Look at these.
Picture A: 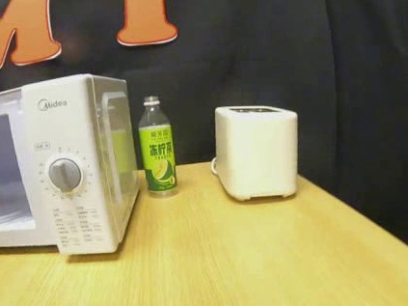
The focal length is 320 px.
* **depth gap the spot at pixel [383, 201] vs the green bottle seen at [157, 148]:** 170 mm
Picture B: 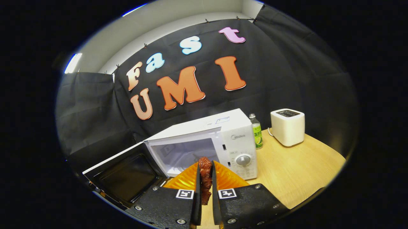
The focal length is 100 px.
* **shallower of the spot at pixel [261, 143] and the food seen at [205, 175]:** the food seen at [205, 175]
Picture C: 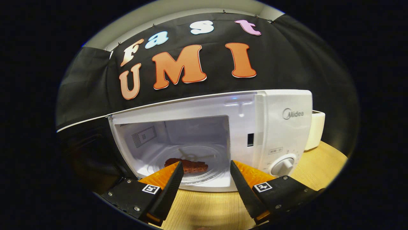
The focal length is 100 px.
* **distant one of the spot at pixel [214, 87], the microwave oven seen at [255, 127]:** the spot at pixel [214, 87]
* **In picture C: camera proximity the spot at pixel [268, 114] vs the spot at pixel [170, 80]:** the spot at pixel [268, 114]
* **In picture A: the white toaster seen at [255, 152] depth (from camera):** 491 mm
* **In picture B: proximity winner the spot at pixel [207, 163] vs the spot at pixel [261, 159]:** the spot at pixel [207, 163]
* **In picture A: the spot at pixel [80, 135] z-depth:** 317 mm
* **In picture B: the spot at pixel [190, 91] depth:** 708 mm
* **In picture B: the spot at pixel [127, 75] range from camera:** 726 mm
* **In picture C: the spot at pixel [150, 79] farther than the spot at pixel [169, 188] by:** 480 mm
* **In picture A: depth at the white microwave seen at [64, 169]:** 317 mm
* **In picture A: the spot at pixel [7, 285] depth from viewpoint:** 292 mm
